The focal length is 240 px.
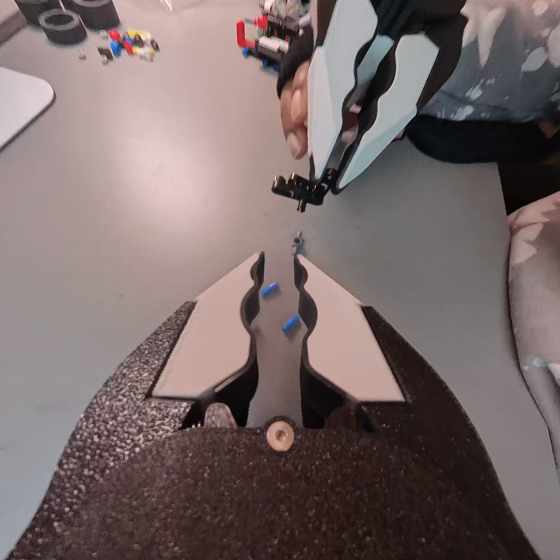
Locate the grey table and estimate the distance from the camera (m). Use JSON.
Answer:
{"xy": [149, 187], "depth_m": 0.218}

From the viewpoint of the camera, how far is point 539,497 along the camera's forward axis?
150 millimetres

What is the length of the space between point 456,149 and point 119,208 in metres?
0.339

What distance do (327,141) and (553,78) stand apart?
0.989 ft

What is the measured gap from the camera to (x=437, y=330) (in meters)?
0.189

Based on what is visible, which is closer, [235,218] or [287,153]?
[235,218]

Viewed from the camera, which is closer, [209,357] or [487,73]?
[209,357]

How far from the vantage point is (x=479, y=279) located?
0.211 metres

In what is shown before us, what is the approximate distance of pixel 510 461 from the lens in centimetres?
15.7

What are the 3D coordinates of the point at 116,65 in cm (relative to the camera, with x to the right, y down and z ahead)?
(-19.0, -24.9, 28.0)

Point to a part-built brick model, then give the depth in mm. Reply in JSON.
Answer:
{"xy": [272, 33], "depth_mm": 297}

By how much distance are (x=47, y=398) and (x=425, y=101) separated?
0.286 meters

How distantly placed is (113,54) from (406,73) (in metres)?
0.346

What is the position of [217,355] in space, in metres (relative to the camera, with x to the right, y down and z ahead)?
(-0.020, 0.023, 0.074)

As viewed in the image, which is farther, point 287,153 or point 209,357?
point 287,153

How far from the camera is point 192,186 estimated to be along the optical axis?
0.223 m

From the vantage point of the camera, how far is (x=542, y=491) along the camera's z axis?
15.1 centimetres

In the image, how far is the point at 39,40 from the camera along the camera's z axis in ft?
0.933

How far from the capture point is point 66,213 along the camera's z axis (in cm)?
20.0
